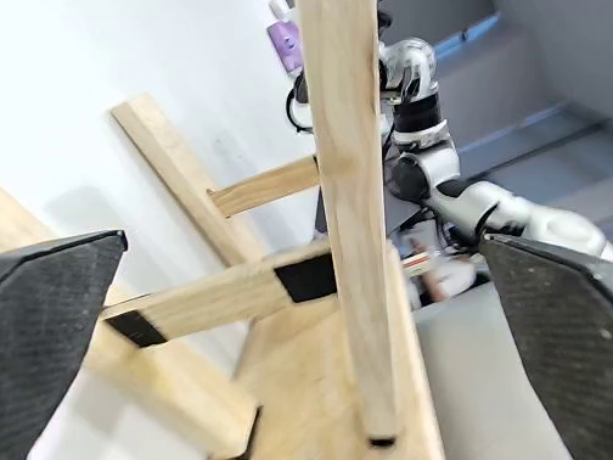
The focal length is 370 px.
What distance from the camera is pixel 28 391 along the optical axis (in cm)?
6.5

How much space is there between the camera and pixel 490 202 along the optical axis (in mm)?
416

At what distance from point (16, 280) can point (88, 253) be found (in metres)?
0.023

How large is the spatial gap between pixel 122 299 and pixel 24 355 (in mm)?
156

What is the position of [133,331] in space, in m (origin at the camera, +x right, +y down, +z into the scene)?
(-0.089, 0.052, 0.193)

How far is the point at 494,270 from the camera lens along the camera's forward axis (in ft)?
0.304

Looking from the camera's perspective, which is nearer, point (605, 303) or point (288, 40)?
point (605, 303)

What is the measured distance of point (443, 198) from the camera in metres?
0.445

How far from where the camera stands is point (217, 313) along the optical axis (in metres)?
0.183

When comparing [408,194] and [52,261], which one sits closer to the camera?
[52,261]

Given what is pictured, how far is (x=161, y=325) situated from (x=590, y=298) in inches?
7.12

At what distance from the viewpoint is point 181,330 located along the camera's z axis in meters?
0.190

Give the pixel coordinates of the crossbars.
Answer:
(215, 297)

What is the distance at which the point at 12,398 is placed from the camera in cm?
6.0

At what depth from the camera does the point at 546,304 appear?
7.2cm

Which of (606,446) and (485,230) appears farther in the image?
(485,230)

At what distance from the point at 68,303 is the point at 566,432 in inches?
3.88

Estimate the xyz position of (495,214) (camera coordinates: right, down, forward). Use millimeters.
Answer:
(215, -17, 414)
